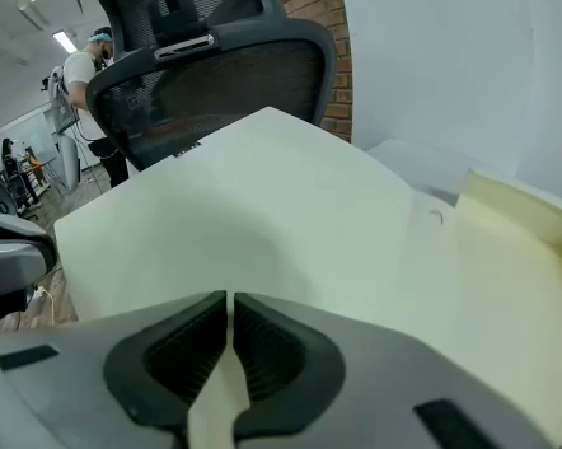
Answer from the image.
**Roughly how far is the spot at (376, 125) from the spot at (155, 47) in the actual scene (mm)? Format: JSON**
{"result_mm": 513}

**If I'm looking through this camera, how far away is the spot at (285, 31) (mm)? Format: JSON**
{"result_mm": 216}

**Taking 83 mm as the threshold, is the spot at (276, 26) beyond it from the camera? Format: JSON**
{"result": true}

